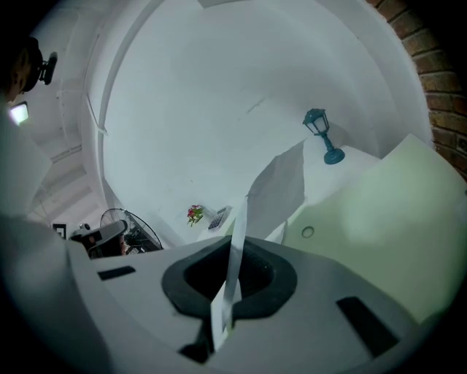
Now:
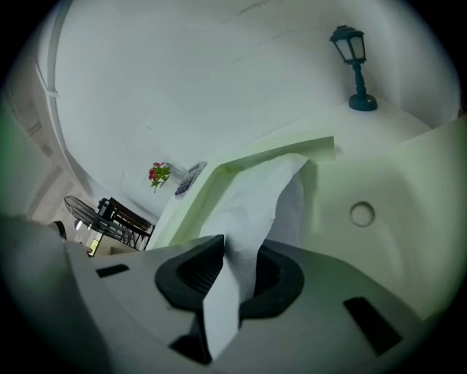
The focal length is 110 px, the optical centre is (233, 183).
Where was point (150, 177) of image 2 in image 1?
[189, 215]
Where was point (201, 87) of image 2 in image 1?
[227, 160]
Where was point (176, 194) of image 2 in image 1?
[209, 228]
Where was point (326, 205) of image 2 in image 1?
[292, 229]
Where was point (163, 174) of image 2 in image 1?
[198, 213]
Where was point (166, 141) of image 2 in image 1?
[203, 191]
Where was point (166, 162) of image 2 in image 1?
[200, 205]
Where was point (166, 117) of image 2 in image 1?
[204, 176]
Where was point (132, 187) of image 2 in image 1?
[164, 220]
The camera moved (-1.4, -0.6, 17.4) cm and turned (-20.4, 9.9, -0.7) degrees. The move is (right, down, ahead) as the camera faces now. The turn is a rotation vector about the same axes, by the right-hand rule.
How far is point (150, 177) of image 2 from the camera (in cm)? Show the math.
In image 1: (189, 215)
Lens distortion: too large to triangulate
Estimated depth ~ 39.2 cm
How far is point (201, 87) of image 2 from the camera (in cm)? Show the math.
In image 1: (227, 160)
Lens distortion: too large to triangulate
Estimated depth ~ 22.9 cm
